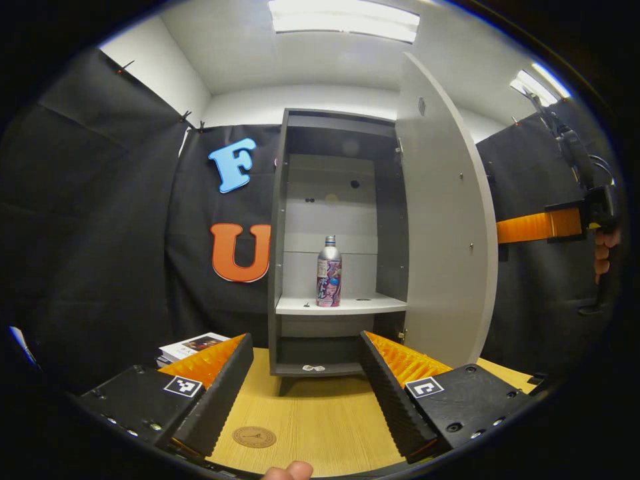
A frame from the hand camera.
Question: Is the point at (x=285, y=270) nearer to the point the photo was taken from than the point at (x=385, y=139)? Reply YES or NO.
Answer: NO

Question: How long would a straight line from the point at (x=288, y=181) to the point at (x=325, y=270) be (centimetres)?
Answer: 45.9

Question: Is it the point at (x=288, y=181) or the point at (x=219, y=145) that's farther from the camera?
Answer: point at (x=219, y=145)

Question: How much distance separates the camera from the point at (x=325, y=270) (centimetres)?
Answer: 51.1

Question: Guess how far the point at (x=275, y=355) is from the lens. Give it in centimetres.
Answer: 45.7

Question: Range to the point at (x=421, y=296) (centimetres)?
Answer: 43.8

